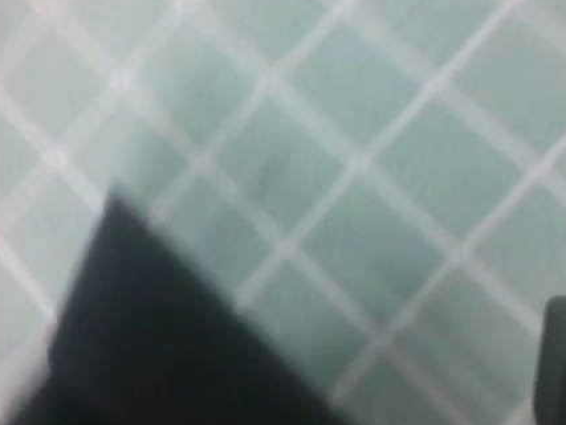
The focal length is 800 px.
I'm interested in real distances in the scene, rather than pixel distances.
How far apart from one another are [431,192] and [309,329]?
0.069 metres

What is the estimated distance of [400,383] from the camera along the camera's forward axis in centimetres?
29.2

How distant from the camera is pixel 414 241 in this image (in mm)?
302

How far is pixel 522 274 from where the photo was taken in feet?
0.951

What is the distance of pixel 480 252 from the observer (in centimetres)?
29.5

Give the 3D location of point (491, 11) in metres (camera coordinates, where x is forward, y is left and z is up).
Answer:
(0.314, -0.081, 0.079)

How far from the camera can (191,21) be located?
34.3 centimetres

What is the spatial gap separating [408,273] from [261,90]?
96 millimetres

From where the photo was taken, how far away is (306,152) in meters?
0.319

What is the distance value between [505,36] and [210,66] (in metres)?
0.120

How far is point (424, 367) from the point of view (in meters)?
0.291

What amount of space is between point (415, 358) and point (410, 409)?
0.060 feet

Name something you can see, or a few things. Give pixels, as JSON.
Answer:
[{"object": "case", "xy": [183, 409]}]

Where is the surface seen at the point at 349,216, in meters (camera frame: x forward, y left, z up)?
(0.309, -0.026, -0.002)

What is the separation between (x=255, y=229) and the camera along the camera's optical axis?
0.317 meters
